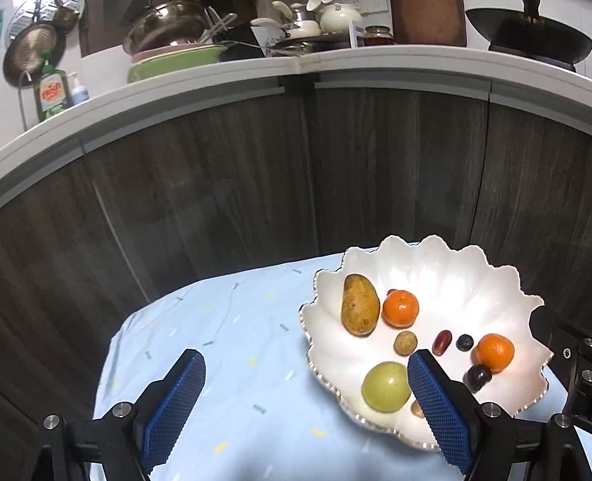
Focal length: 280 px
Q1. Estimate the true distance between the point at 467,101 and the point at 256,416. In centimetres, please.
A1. 49.9 cm

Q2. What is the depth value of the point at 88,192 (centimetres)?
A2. 33.7 cm

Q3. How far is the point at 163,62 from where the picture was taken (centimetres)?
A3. 56.2 cm

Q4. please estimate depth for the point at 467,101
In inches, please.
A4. 12.9 in

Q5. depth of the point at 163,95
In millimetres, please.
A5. 356 mm

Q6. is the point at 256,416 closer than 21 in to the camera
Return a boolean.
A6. True

